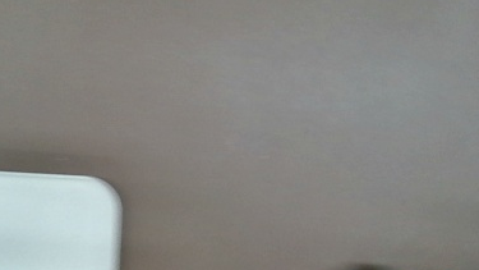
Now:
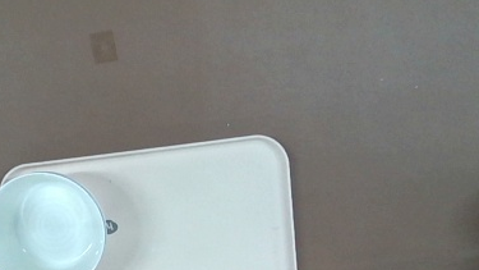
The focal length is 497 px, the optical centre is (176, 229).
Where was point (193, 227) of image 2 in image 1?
[10, 258]
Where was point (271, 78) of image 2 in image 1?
[114, 119]
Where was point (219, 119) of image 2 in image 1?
[52, 151]
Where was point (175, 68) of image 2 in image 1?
[11, 88]
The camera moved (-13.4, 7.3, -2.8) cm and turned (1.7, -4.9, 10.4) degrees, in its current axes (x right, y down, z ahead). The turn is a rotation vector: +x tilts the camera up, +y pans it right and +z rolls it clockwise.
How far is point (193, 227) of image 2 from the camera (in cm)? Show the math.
Match in image 1: (10, 258)
Lens distortion: small
With the camera's turn undone = (10, 258) rotated by (-1.7, 4.9, -10.4) degrees = (64, 297)
Disparity in x = 64 - 193 = -129 px
Pixels from centre = 64 - 176 = -112 px
Depth = (focal length * move right - pixels from centre * move ahead) / disparity = (497 * (-13.4) - (-112) * (-2.8)) / (-129) = (-6659.8 - 313.6) / (-129) = -6973.4 / (-129) = 54.1 cm
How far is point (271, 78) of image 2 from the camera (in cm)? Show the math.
Match in image 1: (114, 119)
Lens distortion: small
With the camera's turn undone = (114, 119) rotated by (-1.7, 4.9, -10.4) degrees = (140, 144)
Disparity in x = 140 - 271 = -131 px
Pixels from centre = 140 - 176 = -36 px
Depth = (focal length * move right - pixels from centre * move ahead) / disparity = (497 * (-13.4) - (-36) * (-2.8)) / (-131) = (-6659.8 - 100.8) / (-131) = -6760.6 / (-131) = 51.6 cm
